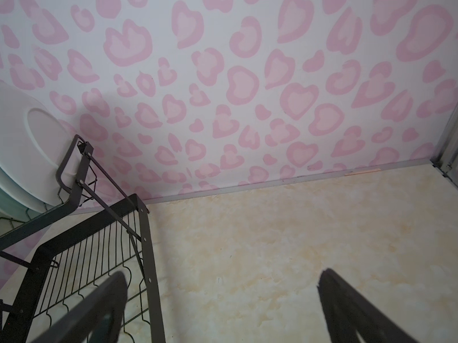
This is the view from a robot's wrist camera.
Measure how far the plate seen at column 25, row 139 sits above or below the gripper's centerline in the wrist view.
Up 1.1 cm.

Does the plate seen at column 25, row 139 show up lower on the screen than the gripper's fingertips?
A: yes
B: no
B

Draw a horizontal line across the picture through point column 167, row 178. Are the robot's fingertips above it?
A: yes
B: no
B

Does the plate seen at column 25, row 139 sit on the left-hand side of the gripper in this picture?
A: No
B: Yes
B

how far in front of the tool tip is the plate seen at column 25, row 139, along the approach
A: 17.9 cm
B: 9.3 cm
A

